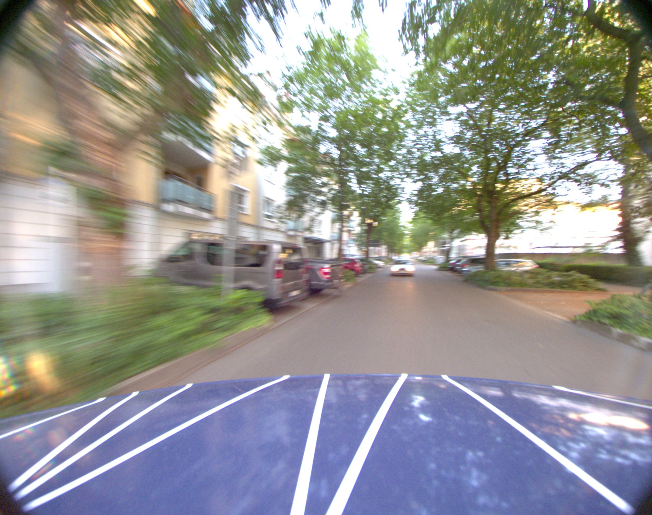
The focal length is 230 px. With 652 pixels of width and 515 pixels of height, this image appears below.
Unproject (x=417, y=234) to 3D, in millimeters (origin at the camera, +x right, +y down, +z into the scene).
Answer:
(20748, -5862, 52708)

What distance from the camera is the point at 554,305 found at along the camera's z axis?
26.3 feet

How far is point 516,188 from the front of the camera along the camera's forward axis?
14.9 meters

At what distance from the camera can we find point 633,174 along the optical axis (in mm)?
6656

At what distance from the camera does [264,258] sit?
642cm

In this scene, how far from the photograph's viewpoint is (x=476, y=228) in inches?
743

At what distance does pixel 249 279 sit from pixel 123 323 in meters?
2.77

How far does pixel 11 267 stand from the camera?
5.81 metres

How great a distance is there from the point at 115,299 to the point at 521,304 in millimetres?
11513

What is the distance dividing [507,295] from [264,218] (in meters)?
14.6

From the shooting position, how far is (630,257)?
43.8 feet

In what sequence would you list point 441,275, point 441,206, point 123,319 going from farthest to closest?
point 441,275 > point 441,206 > point 123,319

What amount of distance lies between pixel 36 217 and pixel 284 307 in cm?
720

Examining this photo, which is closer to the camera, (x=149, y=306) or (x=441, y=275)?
(x=149, y=306)

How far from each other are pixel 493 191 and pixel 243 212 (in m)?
14.9

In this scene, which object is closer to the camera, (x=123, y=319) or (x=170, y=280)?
(x=123, y=319)

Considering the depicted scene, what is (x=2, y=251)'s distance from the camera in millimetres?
5685

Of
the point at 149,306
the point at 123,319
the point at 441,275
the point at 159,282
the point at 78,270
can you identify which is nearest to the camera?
the point at 78,270

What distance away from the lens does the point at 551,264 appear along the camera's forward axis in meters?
19.2

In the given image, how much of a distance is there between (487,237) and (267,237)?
14.2m

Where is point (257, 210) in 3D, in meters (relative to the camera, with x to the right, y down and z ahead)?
(-4.69, -3.30, 15.38)

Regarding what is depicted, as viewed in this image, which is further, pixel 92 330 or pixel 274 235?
pixel 274 235

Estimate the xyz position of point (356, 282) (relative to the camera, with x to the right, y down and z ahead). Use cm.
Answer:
(176, 134, 1389)
